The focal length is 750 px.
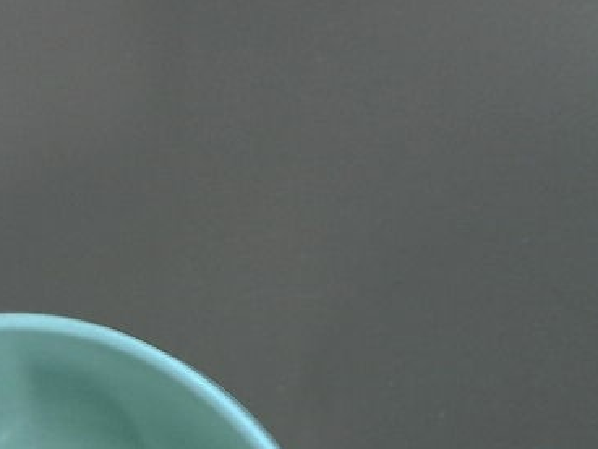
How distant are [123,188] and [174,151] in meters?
0.023

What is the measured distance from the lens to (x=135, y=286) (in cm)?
26.1

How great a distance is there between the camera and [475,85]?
0.795 ft

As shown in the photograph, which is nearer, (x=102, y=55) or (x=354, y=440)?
(x=354, y=440)

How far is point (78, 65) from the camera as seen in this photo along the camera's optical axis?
0.278 metres

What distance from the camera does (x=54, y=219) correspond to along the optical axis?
0.272m

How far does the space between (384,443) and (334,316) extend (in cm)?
4.2

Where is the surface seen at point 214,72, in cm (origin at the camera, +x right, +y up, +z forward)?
(-3.0, 5.4, 26.4)

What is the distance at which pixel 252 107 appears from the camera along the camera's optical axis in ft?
0.851

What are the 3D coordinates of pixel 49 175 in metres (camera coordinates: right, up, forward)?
(-0.092, 0.018, 0.275)

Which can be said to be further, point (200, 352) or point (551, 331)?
point (200, 352)

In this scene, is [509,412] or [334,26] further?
[334,26]

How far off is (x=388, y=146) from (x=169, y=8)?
0.316 ft

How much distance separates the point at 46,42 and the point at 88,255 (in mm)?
84

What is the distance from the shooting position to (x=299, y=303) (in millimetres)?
246

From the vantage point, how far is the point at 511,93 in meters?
0.239

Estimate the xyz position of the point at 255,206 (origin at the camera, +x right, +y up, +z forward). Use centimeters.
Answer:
(-1.5, 0.6, 25.4)

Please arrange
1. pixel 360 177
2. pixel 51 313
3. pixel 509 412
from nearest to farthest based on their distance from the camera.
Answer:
pixel 509 412 → pixel 360 177 → pixel 51 313

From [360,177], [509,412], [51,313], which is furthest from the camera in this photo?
[51,313]

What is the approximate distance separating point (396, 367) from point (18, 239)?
14.5 centimetres

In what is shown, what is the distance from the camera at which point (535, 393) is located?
8.90 inches

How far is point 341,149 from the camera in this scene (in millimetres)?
250

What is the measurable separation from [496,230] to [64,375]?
135mm
